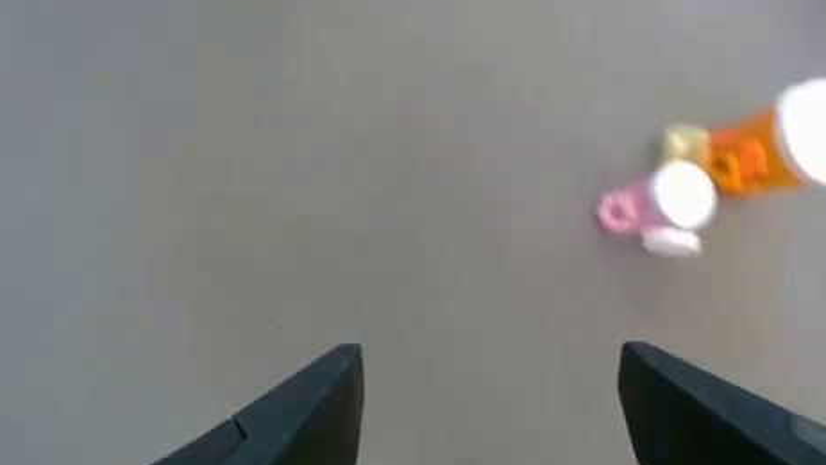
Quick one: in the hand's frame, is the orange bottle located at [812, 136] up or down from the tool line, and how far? You'd move 2.4 centimeters up.
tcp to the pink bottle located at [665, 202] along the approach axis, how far Looks like 14.2 centimeters.
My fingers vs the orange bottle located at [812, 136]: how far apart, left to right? Approximately 14.6 centimeters right.
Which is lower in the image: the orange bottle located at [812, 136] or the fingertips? The fingertips are lower in the image.
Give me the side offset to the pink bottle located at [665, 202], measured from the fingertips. 7.9 centimeters right, more or less.
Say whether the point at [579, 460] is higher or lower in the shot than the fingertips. In the shot, the point at [579, 460] appears lower than the fingertips.
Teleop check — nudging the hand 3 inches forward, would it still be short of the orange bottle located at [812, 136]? yes
